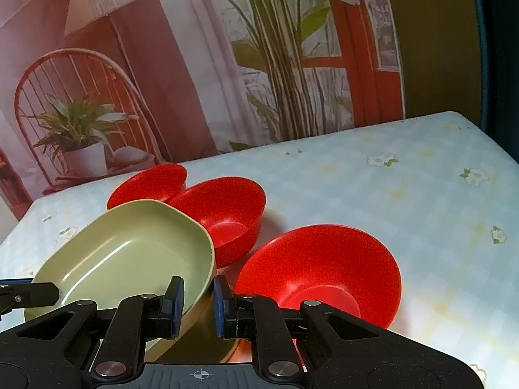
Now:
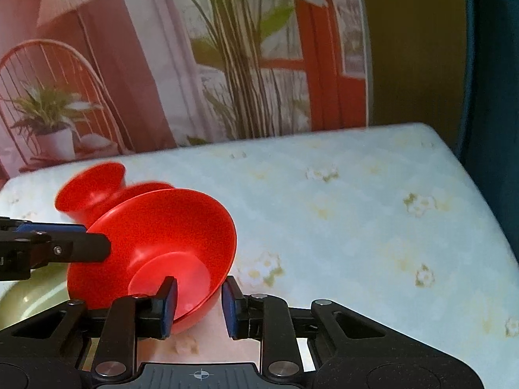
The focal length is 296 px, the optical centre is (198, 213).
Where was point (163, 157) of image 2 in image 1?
[212, 162]
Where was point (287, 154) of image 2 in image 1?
[342, 147]
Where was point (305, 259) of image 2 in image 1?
[395, 236]
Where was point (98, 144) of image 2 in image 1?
[133, 157]
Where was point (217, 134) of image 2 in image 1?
[260, 138]
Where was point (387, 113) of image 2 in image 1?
[420, 105]
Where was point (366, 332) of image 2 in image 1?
on the gripper
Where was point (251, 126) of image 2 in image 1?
[295, 127]
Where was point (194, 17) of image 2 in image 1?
[235, 19]
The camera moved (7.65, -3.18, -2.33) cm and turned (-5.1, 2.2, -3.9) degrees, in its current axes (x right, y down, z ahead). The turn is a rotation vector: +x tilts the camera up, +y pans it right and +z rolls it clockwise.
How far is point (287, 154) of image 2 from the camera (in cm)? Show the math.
Same point in image 1: (342, 147)
Lens distortion: too large to triangulate
Depth ≈ 41.9 cm
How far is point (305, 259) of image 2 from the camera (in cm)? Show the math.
Same point in image 1: (395, 236)
Lens distortion: too large to triangulate
Depth ≈ 27.2 cm
